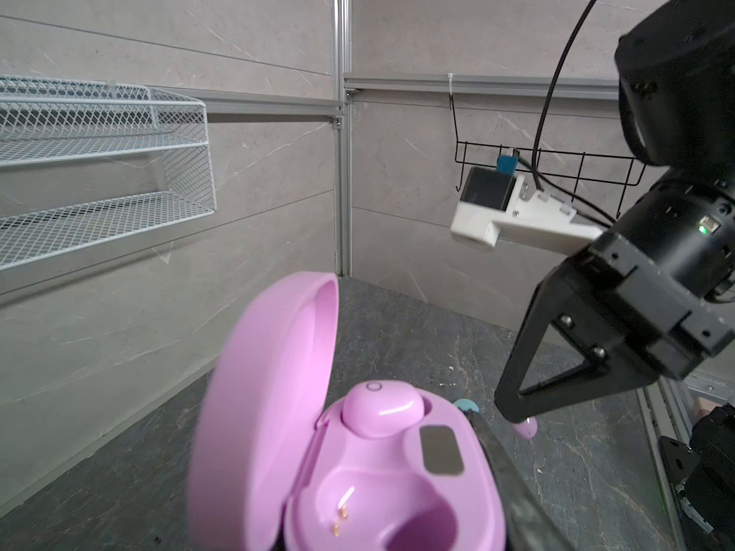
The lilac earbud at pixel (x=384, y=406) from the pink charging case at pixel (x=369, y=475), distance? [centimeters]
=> 1.5 centimeters
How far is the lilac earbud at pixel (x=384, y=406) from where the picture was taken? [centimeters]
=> 7.8 centimeters
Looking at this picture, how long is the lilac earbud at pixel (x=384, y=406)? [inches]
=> 0.8 inches
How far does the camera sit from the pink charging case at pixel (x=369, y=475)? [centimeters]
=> 6.6 centimeters
